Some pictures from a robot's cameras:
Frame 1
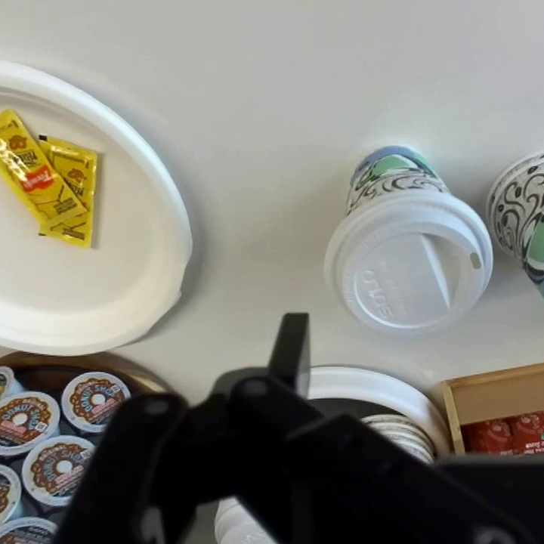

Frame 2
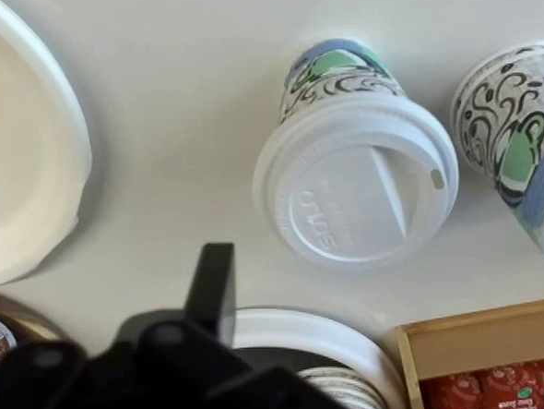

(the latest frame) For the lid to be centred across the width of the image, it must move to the left.
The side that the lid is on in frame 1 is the right.
